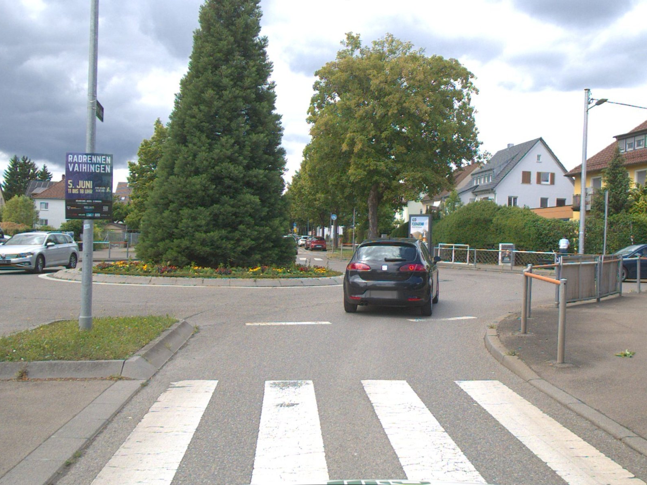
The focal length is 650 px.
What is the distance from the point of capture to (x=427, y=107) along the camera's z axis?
4724 centimetres

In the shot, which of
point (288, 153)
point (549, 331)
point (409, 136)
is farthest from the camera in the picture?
point (409, 136)

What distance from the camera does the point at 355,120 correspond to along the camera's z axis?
1742 inches

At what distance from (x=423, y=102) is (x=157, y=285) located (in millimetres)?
31098

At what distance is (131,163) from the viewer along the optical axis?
49869 mm

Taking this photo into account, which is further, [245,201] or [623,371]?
[245,201]

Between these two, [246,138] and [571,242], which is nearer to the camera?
[246,138]

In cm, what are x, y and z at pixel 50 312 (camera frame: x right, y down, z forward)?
(-539, 131, 1309)

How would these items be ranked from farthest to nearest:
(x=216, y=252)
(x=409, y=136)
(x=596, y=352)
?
(x=409, y=136)
(x=216, y=252)
(x=596, y=352)

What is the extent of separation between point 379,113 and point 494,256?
39.4 feet

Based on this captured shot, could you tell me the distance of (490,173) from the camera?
7420 centimetres

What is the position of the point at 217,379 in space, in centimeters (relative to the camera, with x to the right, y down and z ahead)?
(-113, 140, 702)

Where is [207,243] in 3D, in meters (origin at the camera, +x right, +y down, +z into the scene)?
(-3.84, 0.03, 21.73)

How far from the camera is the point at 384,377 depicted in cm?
712

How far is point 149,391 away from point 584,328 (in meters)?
6.80

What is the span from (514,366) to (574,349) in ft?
3.96

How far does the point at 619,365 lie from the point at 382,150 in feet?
128

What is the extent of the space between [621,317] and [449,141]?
110 ft

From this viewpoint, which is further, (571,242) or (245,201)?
(571,242)

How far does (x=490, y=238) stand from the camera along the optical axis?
35.7m

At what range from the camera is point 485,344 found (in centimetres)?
937

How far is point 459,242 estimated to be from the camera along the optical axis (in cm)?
3678

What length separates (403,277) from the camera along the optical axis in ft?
38.9
